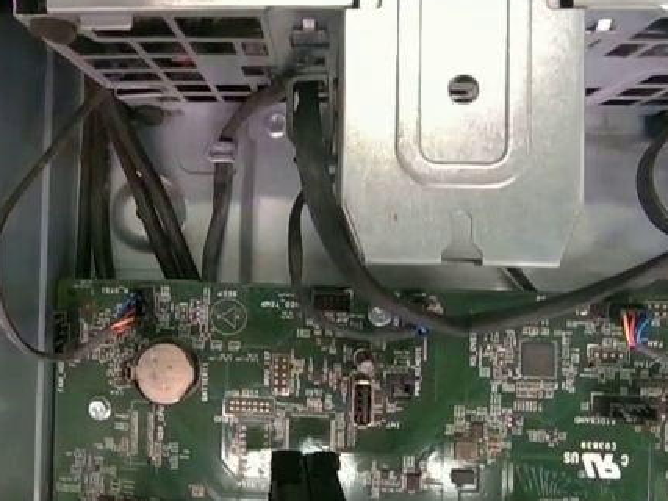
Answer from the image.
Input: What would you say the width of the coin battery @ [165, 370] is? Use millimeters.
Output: Approximately 22 mm.
